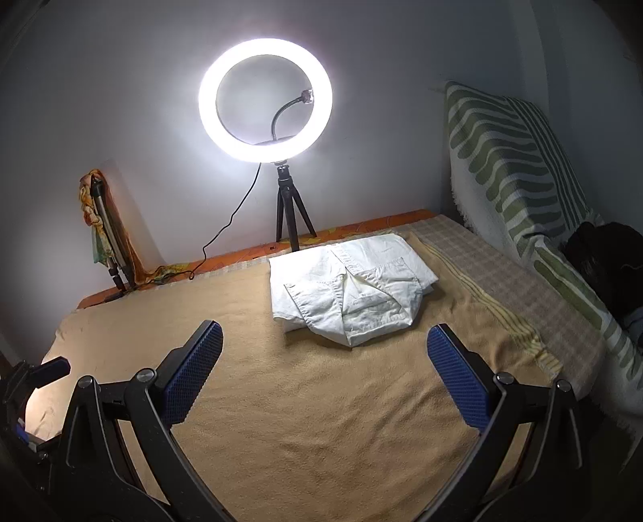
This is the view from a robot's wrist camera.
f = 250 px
What's the range from the camera to pixel 491,121? No need to be exact. Say it as you would aloud.
Five hundred nine millimetres
For this image, determine the depth of pixel 272,448. No need to be exact. Say it as you would aloud.
Two hundred nineteen millimetres
What's the camera depth reading for pixel 281,123? No need to be exact. Say it as you would aloud.
Four hundred fifty-one millimetres
What distance is pixel 315,86 from the camera at? No need to be exact. Say it as you would aloud.
Three hundred sixty-nine millimetres
Estimate the camera's range to pixel 262,172. No need to be exact. Say it as you would aloud.
Five hundred fifty-three millimetres
